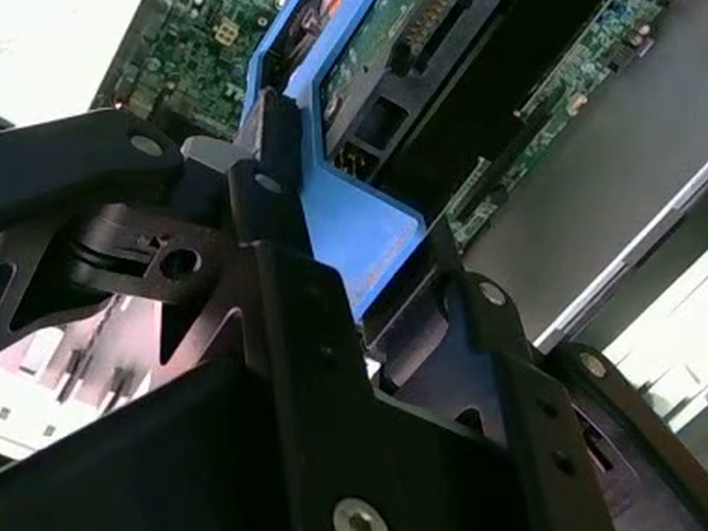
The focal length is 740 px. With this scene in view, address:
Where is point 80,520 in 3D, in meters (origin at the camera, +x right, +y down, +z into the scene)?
(-0.023, 0.021, 0.060)

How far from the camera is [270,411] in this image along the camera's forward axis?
2.93 inches

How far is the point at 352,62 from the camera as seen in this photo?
144 mm

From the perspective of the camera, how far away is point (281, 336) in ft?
0.268

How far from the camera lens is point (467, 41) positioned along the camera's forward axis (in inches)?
4.92

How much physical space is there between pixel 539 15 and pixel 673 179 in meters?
0.238

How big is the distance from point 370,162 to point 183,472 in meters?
0.080

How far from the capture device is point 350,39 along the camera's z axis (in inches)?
5.81

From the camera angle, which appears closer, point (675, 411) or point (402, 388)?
point (402, 388)

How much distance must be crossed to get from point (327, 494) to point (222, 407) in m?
0.017

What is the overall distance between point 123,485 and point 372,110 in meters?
0.086

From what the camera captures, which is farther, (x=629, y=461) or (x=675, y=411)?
(x=675, y=411)

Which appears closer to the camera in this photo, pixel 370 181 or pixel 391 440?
pixel 391 440

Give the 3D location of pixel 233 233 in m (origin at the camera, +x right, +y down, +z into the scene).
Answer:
(-0.017, -0.005, 0.103)

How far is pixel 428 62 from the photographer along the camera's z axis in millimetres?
127

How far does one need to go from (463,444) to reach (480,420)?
1.2cm

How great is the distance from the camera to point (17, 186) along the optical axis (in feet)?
0.276

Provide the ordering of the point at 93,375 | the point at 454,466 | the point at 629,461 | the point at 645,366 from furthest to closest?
the point at 645,366, the point at 93,375, the point at 629,461, the point at 454,466

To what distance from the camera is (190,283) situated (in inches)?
4.27

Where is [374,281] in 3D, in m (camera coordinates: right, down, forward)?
(0.004, 0.003, 0.138)

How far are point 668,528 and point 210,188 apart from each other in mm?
80

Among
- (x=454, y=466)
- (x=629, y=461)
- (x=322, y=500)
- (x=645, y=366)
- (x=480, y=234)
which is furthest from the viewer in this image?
(x=645, y=366)

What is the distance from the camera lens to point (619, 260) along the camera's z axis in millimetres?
339
